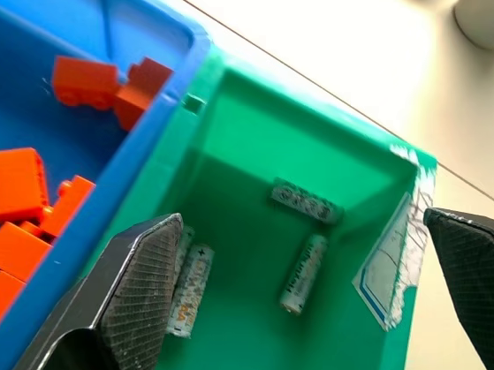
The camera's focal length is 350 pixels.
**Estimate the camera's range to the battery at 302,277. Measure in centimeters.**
The depth of the battery at 302,277 is 20.4 cm.

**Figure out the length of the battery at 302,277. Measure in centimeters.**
Tip to tip, the battery at 302,277 measures about 4.9 cm.

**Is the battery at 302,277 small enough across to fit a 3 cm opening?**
yes

